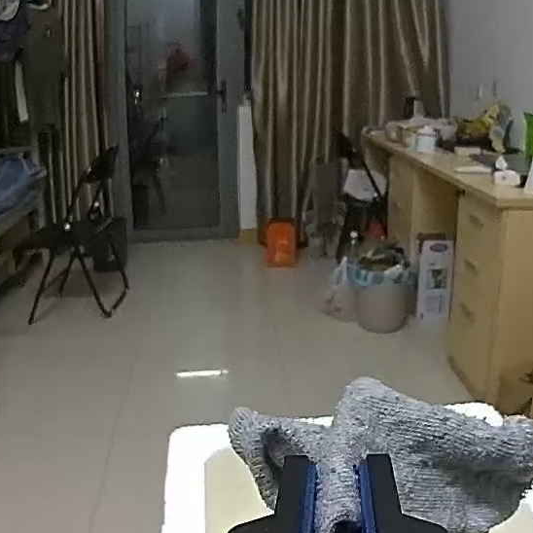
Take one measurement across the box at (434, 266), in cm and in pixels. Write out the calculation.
True size ≈ 35.9 cm
Endpoints: (433, 319), (436, 237)
Size in the image = √((436 - 433)² + (319 - 237)²) = 82 px
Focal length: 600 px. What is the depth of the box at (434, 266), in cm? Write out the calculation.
Depth = focal length × true size / size in the image = 600 × 35.9 / 82 = 262.7 cm
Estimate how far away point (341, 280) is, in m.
2.58
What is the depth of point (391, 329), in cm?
255.2
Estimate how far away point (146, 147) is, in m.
3.54
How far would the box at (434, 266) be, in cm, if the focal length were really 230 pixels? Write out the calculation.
Depth = focal length × true size / size in the image = 230 × 35.9 / 82 = 100.7 cm
